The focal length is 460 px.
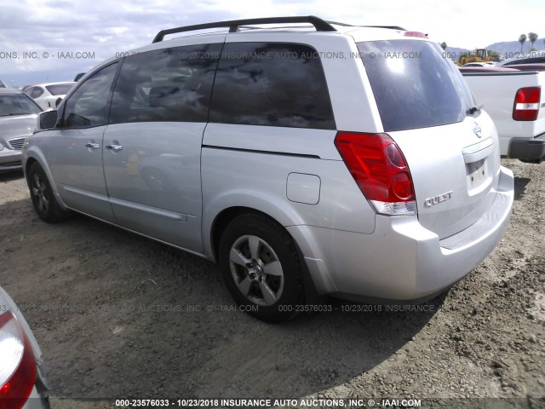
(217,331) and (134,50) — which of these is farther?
(134,50)

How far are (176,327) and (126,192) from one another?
1320 mm

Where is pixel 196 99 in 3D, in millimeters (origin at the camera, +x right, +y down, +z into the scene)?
(-539, -743, 3242)

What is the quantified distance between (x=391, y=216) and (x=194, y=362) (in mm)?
1420

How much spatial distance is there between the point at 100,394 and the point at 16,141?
7.00 metres

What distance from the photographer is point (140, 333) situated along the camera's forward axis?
9.86 ft

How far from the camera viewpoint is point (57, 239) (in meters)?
4.73

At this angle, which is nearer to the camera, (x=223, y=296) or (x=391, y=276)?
(x=391, y=276)

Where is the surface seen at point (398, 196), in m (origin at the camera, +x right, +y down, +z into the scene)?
(0.65, -0.04, 2.37)

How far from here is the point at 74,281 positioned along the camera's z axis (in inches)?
149

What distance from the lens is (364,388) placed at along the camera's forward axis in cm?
245

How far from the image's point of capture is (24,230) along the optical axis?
5074 mm

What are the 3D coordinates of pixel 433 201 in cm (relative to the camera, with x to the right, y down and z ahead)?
(87, -2, 247)

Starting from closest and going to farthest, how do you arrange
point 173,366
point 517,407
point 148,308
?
point 517,407 → point 173,366 → point 148,308

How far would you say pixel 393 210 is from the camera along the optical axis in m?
2.36

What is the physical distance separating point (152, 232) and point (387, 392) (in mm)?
2196

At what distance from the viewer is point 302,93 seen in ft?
8.82

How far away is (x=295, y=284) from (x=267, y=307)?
0.33 m

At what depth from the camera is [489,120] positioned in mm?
3375

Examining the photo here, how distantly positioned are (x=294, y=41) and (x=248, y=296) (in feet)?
5.47

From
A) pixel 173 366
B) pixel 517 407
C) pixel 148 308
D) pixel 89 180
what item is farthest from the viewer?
pixel 89 180

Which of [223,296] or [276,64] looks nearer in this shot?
[276,64]

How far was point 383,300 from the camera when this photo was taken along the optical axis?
2.56 m
